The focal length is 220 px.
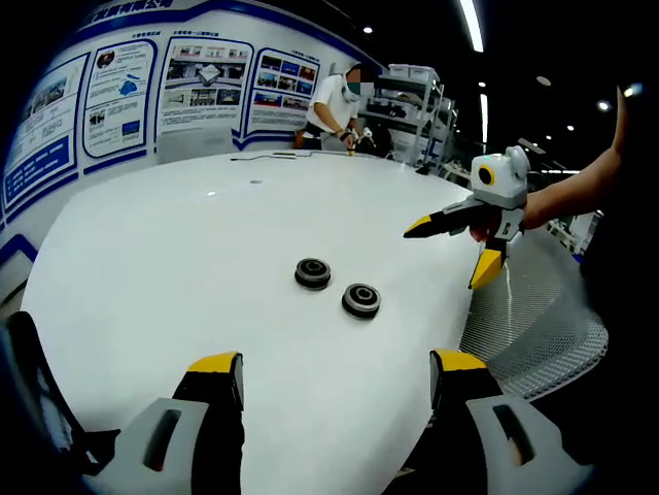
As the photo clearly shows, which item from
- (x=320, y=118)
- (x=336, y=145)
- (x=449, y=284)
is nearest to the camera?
(x=449, y=284)

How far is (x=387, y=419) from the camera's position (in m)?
0.136

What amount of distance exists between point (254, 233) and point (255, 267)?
3.57 inches

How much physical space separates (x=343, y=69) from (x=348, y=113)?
5.533ft

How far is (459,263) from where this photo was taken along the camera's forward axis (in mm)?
380

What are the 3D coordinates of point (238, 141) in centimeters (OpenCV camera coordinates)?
(-106.3, -123.6, 204.0)

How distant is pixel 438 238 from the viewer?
0.461 m

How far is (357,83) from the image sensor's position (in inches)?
56.33

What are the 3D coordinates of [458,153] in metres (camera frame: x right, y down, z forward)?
(2.804, -2.233, 3.942)

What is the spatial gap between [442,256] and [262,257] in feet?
1.073

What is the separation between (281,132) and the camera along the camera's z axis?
237.5 centimetres

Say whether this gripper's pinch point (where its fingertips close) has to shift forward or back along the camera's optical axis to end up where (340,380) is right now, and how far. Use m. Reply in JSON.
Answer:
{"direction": "forward", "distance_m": 0.050}

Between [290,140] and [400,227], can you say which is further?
[290,140]

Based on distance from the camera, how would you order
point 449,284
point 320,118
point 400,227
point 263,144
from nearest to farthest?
point 449,284 → point 400,227 → point 320,118 → point 263,144

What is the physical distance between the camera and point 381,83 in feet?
7.123

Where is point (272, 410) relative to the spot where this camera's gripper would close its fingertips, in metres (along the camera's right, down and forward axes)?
(-0.050, 0.062, 0.015)

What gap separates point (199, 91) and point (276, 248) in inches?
86.05

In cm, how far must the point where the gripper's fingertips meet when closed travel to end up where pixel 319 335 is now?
9.3

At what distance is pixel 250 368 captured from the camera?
0.157 m

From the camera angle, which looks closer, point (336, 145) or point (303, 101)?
point (336, 145)

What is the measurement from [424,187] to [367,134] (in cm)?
99.5

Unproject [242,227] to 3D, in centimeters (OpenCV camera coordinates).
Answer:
(-15.8, -4.4, 35.3)

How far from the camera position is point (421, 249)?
401mm

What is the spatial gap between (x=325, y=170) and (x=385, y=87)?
253.9cm

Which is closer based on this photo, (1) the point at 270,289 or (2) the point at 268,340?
(2) the point at 268,340

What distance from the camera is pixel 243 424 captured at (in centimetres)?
11.5

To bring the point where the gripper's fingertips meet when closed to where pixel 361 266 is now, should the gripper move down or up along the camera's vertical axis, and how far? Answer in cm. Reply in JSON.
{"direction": "up", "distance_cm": 3.8}
